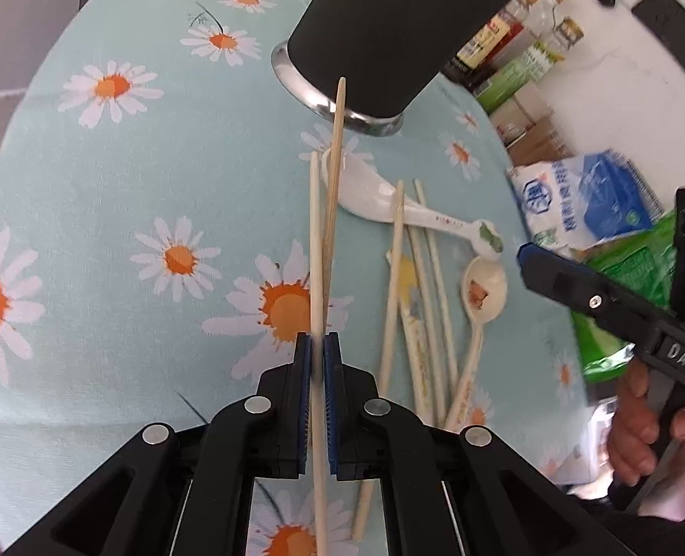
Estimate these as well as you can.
Estimate how far from the lens the chopstick @ (335, 174) is. In cm, please. Tell me briefly.
15.1 cm or so.
Depth to the black utensil holder @ (402, 10), please. In cm, please. Tell me briefly.
13.5 cm, roughly.
How far apart are the black utensil holder @ (402, 10) and the chopstick @ (335, 174) in real space, point to point? In cm, please. Tell me briefly.
I'd say 10.7 cm.
is pixel (109, 342) nearer to camera compared to pixel (316, 221)
True or false?
true
What's the depth to pixel (151, 304)? In cm, please. Tell me briefly.
It's 10.9 cm away.
Pixel (55, 353) is how far from the camera? In cm, please. Tell me briefly.
Approximately 8.2 cm.
